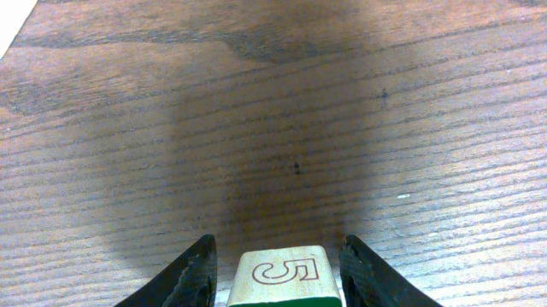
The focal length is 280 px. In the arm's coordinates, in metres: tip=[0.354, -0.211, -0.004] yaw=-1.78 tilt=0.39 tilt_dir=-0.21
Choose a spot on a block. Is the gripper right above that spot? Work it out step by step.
Block: pixel (284, 275)
Spot straight below the gripper: (272, 251)
Offset right in the image: about 0.003 m
Offset up in the image: about 0.000 m
Image right, in the arm's axes = (cos(yaw), sin(yaw)) = (cos(-1.78), sin(-1.78)) = (-0.208, -0.978)
Image up, in the arm's axes = (-sin(yaw), cos(yaw)) = (0.978, -0.208)
Move = offset right * image right + offset up * image up = 0.003 * (-0.208, -0.978) + 0.000 * (0.978, -0.208) = (-0.001, -0.003) m
Goal = tip + move = (0.354, -0.211) + (-0.001, -0.003) = (0.353, -0.214) m
Distance to move = sqrt((-0.001)^2 + (-0.003)^2) = 0.003 m
Lined up (within 0.02 m)? 0.003 < 0.02, so yes
